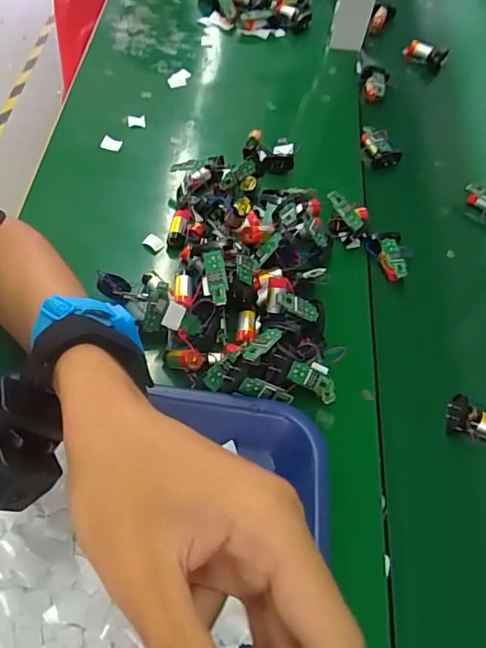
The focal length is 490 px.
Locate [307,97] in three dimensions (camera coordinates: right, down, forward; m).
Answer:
(0.072, -0.271, 0.615)

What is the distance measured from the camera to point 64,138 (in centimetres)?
51.7

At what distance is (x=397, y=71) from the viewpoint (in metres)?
0.694

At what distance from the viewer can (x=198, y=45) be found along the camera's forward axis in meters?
0.645

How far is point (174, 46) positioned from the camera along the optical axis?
2.084 feet

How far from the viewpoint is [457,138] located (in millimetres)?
598

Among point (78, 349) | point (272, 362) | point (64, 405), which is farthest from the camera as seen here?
point (272, 362)

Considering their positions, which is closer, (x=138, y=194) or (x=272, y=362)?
(x=272, y=362)

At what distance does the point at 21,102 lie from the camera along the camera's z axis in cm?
179.4

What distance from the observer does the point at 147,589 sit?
0.471 ft

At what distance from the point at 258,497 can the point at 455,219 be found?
1.570ft

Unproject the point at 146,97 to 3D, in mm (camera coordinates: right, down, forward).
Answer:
(-118, -267, 580)

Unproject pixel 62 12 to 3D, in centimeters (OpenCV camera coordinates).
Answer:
(-48.6, -82.7, 128.4)

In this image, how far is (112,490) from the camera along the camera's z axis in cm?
15.7

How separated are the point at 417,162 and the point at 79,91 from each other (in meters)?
0.392

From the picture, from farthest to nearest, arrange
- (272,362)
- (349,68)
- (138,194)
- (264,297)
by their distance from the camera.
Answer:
(349,68) → (138,194) → (264,297) → (272,362)

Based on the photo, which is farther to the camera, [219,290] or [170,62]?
[170,62]

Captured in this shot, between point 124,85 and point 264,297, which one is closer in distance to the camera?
point 264,297

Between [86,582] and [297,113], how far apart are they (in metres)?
0.537

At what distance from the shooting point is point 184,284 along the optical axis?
1.336 feet

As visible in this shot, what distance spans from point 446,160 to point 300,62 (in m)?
0.231

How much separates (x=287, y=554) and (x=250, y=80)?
24.16 inches

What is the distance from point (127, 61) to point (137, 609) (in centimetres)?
63.2
